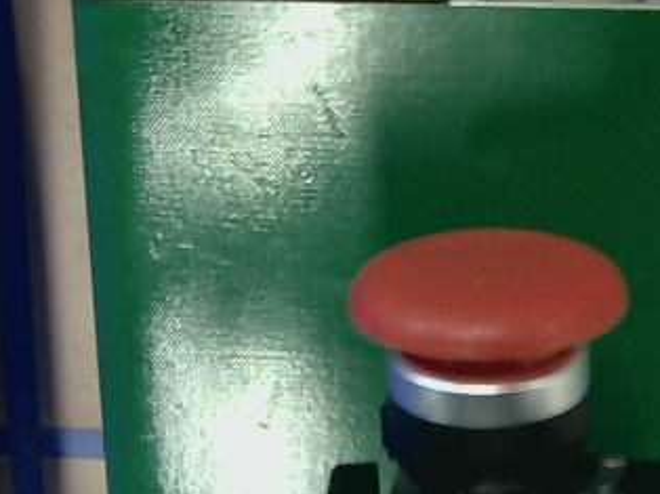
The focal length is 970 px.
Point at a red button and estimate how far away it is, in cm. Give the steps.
Location: (465, 297)
Edge pixels: (351, 318), (624, 281)
Apparent size = sqrt((624 - 351)^2 + (318 - 281)^2) = 275 px
Physical size ≈ 4.2 cm
Depth = focal length * physical size / apparent size = 970 * 4.2 / 275 = 14.8 cm
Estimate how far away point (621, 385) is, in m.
0.212
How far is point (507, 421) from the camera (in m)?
0.134
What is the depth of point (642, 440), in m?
0.215
